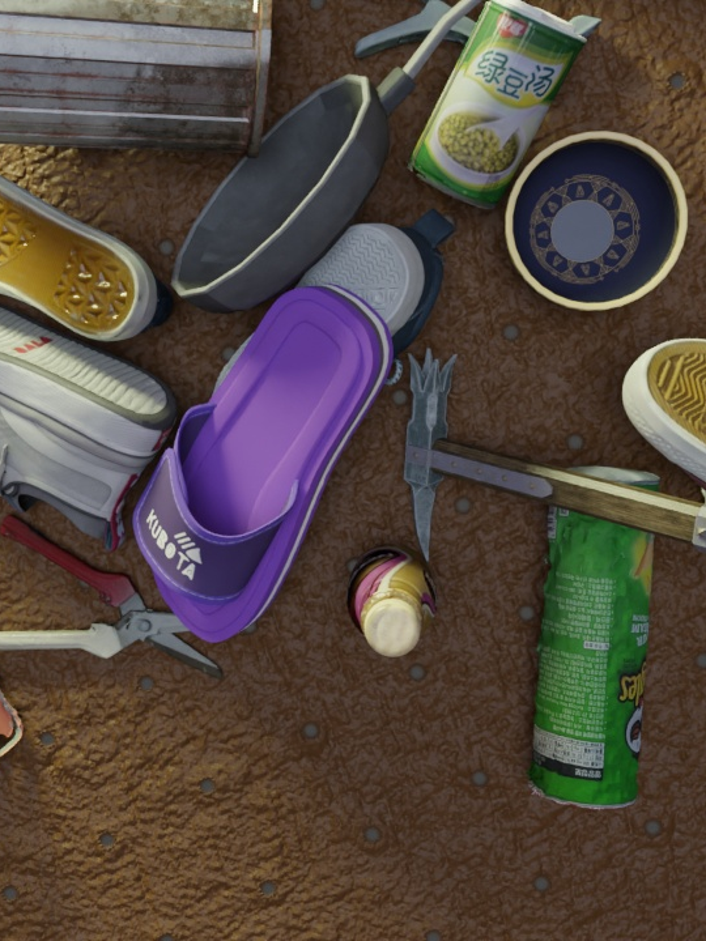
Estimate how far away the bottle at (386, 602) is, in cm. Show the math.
Opposite edges: (390, 547), (390, 658)
Physical size across the line of sight ≈ 7.2 cm
Apparent size = 658 - 547 = 111 px
Focal length ≈ 1200 px
Distance from the camera = focal length × physical size / apparent size = 1200 × 7.2 / 111 = 77.8 cm
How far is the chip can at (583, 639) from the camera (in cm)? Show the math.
Opposite edges: (601, 518), (581, 806)
Physical size across the line of sight ≈ 19.4 cm
Apparent size = √((601 - 581)² + (806 - 518)²) = 289 px
Distance from the camera = focal length × physical size / apparent size = 1200 × 19.4 / 289 = 80.6 cm
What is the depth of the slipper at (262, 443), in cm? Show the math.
Opposite edges: (348, 292), (181, 623)
Physical size across the line of sight ≈ 23.7 cm
Apparent size = √((348 - 181)² + (623 - 292)²) = 371 px
Distance from the camera = focal length × physical size / apparent size = 1200 × 23.7 / 371 = 76.7 cm
